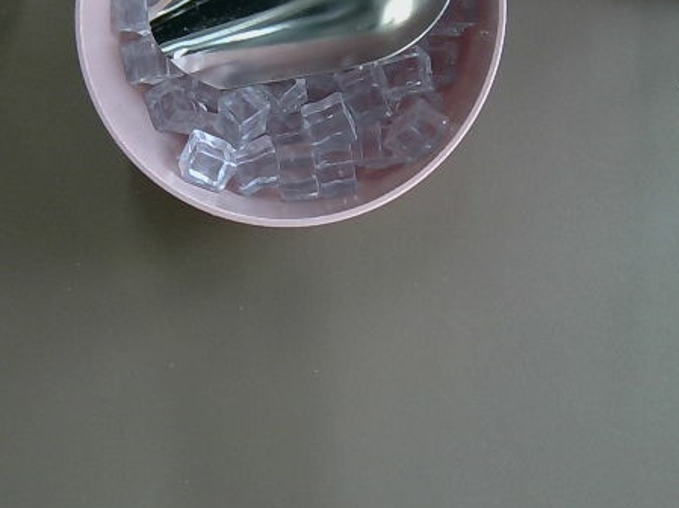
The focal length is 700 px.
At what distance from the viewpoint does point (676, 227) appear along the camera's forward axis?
16.21 inches

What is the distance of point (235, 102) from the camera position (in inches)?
14.22

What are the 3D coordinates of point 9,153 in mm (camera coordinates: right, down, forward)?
(-205, -62, 432)

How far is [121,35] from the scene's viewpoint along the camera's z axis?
355mm

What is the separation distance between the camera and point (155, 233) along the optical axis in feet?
1.403

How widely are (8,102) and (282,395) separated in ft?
0.815

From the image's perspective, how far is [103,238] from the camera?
429 millimetres

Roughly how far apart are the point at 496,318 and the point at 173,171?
0.674 ft

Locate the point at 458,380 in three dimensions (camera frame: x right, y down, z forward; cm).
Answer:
(7.1, 7.5, 41.9)

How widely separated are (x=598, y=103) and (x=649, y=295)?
11.7 cm

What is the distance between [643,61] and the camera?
16.23 inches

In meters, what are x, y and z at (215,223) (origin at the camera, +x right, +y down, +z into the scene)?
(-0.076, -0.019, 0.426)

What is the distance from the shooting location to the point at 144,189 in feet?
1.403

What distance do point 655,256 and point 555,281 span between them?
6.0 centimetres

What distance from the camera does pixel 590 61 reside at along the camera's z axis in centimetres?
41.4

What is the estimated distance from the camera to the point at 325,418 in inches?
16.65

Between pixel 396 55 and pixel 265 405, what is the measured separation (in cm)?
21.9

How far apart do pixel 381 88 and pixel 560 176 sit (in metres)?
0.130
